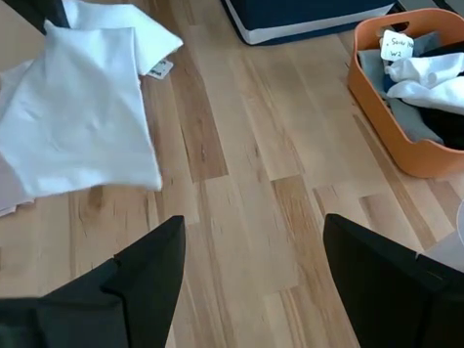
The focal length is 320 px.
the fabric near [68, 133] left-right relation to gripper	Left.
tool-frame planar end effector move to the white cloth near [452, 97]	Right 21.5 cm; up 1.6 cm.
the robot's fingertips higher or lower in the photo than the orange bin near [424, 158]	Lower.
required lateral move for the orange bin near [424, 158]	Right.
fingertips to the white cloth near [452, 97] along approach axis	23.0 cm.
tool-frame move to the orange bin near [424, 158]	Right 19.2 cm; down 4.6 cm; forward 21.8 cm.
